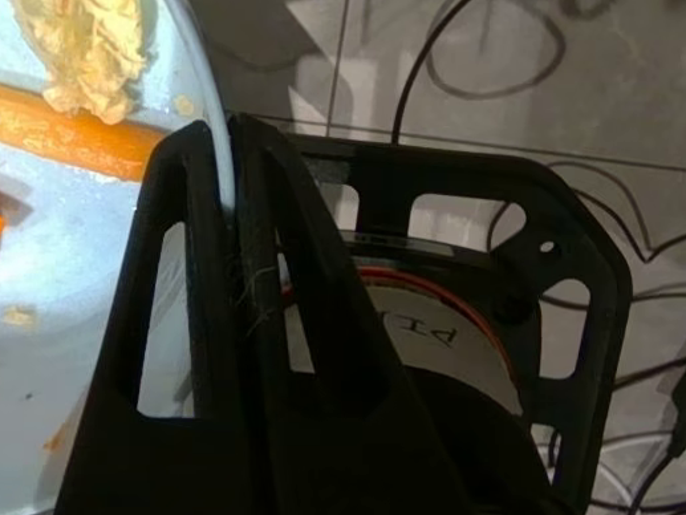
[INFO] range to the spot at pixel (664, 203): 32.3 inches.
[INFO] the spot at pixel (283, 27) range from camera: 28.7 inches.
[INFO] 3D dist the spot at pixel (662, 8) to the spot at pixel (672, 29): 0.8 inches.
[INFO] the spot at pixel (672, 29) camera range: 29.0 inches.
